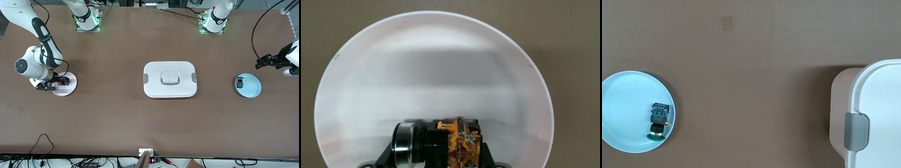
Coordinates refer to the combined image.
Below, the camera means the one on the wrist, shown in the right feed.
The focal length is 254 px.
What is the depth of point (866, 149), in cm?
42.6
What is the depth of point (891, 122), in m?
0.418
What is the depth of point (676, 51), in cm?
55.0
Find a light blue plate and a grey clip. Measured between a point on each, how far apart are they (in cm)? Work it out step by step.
Light blue plate: at (621, 112), depth ≈ 56.7 cm
Grey clip: at (855, 131), depth ≈ 42.0 cm
Offset across the image ≈ 44.8 cm
Depth offset = 56.7 - 42.0 = 14.7 cm
Total distance = sqrt(offset across the image^2 + depth offset^2) = sqrt(44.8^2 + 14.7^2) = 47.2 cm
